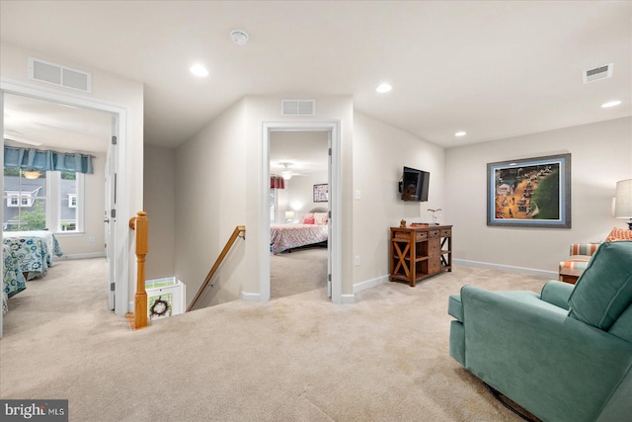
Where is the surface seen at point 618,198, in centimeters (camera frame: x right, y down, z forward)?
(391, -17, 335)

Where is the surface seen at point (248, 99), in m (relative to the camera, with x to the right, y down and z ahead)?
(-0.79, -1.31, 3.04)

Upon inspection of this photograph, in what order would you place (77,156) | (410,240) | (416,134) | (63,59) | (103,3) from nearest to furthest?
(103,3) → (63,59) → (410,240) → (416,134) → (77,156)

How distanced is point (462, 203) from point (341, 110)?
3.60 meters

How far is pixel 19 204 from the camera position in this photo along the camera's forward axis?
5184 millimetres

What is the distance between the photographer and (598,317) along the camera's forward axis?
3.39ft

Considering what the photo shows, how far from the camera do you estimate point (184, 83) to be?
2768 millimetres

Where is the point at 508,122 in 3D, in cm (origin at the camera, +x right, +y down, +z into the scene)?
(287, -133, 388)

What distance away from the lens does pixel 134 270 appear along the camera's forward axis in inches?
105

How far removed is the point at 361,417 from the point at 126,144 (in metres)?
3.05

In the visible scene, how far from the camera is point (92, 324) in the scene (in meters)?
2.36

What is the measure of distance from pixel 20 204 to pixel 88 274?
8.74 ft

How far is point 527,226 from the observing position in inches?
175

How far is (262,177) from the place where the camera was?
9.86ft

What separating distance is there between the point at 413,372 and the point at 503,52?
2.63 meters

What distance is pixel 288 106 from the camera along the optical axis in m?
3.02

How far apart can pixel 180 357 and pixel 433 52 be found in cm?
313

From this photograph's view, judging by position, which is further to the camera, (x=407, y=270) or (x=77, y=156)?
(x=77, y=156)

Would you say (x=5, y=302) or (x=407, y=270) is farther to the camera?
(x=407, y=270)

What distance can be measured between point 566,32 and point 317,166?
5.89m

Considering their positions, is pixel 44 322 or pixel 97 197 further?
pixel 97 197

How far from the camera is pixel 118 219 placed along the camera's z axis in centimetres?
261

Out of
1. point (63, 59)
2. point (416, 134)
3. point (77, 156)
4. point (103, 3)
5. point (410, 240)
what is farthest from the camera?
point (77, 156)
